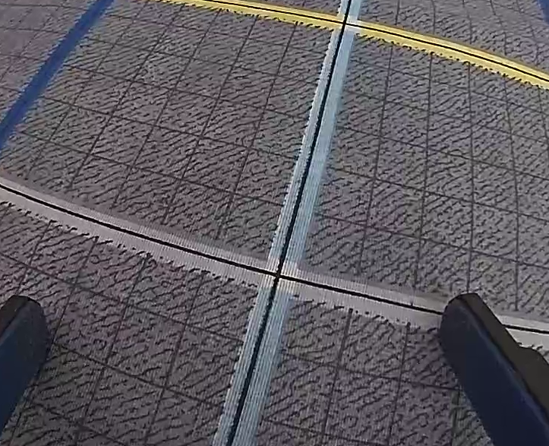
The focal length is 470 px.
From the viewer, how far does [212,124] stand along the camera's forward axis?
0.492ft

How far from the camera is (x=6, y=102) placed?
0.495ft

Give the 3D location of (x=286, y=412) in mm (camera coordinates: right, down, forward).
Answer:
(3, 47, 109)

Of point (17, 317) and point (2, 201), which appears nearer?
point (17, 317)

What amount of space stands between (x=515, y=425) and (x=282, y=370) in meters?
0.058

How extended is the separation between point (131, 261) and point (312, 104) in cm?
8.0

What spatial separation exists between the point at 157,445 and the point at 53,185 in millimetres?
84

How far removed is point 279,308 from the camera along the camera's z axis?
0.397 feet

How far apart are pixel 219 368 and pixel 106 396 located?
29mm

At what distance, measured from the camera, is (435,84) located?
0.166 meters

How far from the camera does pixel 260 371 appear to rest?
0.371 ft

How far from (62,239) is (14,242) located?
0.016 meters

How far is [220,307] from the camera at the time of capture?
0.120 meters

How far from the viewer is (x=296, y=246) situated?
13.1 centimetres

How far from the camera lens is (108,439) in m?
0.101

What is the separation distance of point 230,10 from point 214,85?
47 millimetres

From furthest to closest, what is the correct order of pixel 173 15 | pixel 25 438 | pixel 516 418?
pixel 173 15 → pixel 25 438 → pixel 516 418

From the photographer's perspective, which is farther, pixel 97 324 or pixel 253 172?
pixel 253 172

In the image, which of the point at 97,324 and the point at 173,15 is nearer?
the point at 97,324

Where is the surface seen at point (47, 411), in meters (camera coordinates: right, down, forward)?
(-0.056, 0.050, 0.103)

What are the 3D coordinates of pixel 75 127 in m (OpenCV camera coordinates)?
(-0.068, -0.032, 0.147)

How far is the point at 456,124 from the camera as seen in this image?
15.7 centimetres

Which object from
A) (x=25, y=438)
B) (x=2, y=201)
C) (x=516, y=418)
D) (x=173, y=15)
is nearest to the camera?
(x=516, y=418)
